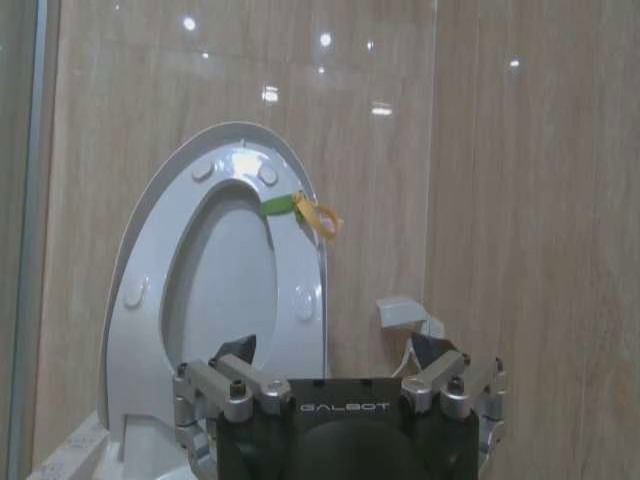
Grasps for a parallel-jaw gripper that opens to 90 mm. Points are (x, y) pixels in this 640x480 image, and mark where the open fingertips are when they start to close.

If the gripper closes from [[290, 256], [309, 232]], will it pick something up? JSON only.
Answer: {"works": false, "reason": "finger_hits_object"}

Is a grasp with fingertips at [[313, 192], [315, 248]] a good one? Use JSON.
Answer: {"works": true}

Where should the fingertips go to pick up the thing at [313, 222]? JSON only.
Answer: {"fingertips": [[301, 227], [324, 205]]}

